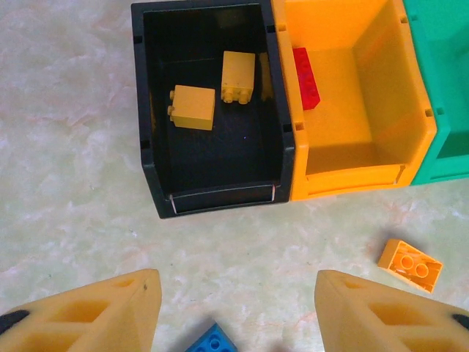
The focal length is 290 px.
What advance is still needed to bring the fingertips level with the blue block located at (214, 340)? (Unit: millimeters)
81 mm in the pointing direction.
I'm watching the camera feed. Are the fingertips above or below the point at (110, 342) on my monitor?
The fingertips appear above the point at (110, 342) in the image.
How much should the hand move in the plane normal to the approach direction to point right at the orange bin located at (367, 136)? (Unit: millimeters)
The sideways and vertical offset from the gripper's axis to the orange bin located at (367, 136) is 139 mm right and 42 mm down.
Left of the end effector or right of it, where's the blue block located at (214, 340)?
Looks like left.
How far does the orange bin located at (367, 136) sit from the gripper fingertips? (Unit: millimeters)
The fingertips are 270 mm from the orange bin located at (367, 136).
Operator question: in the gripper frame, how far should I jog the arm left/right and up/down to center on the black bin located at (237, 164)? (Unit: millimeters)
The sideways and vertical offset from the gripper's axis to the black bin located at (237, 164) is 2 mm left and 63 mm down.
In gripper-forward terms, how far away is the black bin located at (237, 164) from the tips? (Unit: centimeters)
19.8 cm or so.
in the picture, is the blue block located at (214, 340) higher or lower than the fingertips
In the picture, the blue block located at (214, 340) appears lower than the fingertips.
